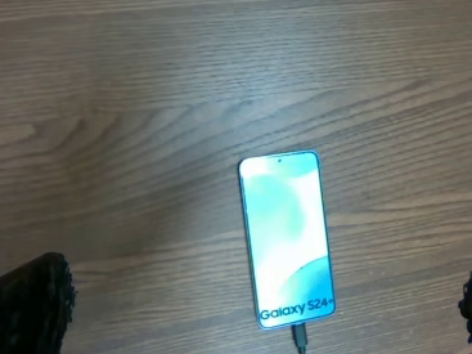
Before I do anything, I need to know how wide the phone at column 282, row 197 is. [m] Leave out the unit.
0.074
